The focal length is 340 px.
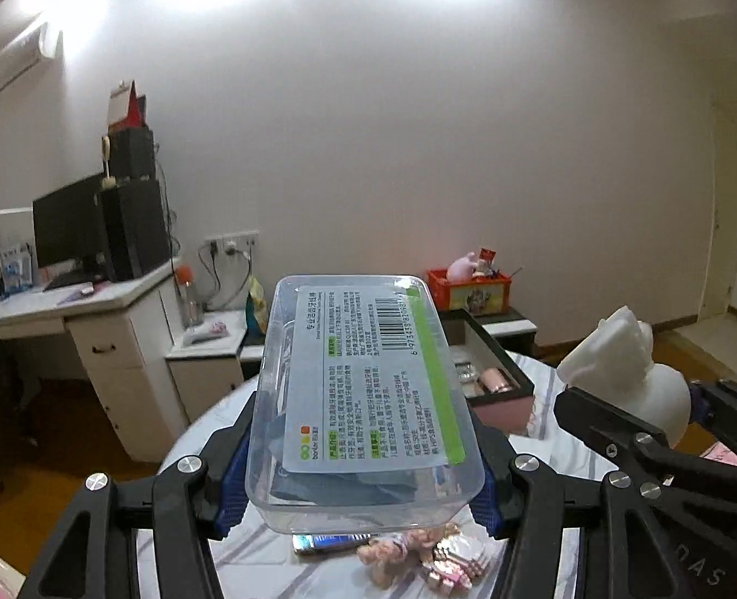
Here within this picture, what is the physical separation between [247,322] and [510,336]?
104.0cm

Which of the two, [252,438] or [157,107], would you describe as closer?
[252,438]

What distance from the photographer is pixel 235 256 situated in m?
1.362

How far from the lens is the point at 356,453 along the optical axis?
0.243ft

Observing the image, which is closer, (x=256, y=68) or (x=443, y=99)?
(x=256, y=68)

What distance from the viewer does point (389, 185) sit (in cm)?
137.6

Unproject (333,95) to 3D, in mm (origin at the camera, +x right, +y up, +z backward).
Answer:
(-136, 845, -1218)

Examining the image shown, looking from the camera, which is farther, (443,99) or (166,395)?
(443,99)

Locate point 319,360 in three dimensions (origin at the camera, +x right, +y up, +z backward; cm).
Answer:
(-1.4, -1.8, -9.5)

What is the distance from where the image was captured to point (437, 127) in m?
1.318

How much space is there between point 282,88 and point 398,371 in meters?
1.448

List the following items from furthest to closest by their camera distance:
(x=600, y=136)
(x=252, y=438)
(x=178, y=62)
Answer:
(x=600, y=136), (x=178, y=62), (x=252, y=438)

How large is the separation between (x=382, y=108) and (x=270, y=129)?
47.2 centimetres

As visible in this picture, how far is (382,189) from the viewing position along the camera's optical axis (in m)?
1.379

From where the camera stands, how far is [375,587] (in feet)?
0.594

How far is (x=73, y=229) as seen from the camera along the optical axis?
3.428 feet

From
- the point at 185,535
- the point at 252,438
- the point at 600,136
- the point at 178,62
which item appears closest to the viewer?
the point at 185,535

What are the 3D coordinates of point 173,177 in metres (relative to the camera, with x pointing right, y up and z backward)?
(-0.837, 0.539, -1.223)

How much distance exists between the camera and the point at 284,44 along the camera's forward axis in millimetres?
1103

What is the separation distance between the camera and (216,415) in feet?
1.249

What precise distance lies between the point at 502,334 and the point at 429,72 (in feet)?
3.787

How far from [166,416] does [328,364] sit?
4.080 feet

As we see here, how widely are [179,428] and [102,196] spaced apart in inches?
36.57
